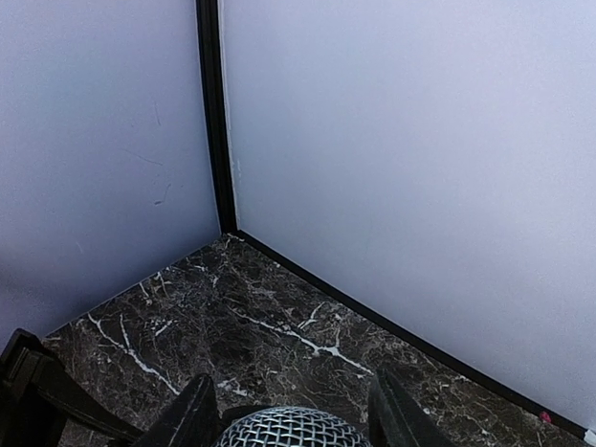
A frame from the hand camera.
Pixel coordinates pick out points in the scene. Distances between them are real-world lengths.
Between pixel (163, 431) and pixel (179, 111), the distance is 596 mm.
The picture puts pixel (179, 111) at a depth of 562 mm.
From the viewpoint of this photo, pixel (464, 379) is 405 mm away.
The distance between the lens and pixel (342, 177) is 476 mm.
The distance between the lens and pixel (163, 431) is 60 mm.
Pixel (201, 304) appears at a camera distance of 535 mm.
